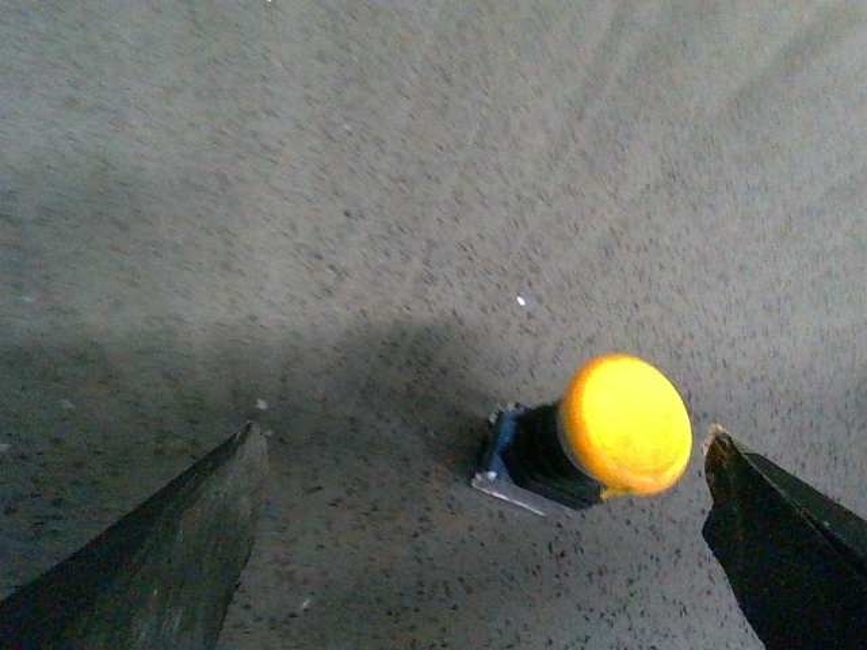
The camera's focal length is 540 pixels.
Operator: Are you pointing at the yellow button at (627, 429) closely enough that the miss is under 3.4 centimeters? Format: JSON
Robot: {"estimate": false}
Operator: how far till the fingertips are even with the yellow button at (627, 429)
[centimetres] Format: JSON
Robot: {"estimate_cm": 3.0}
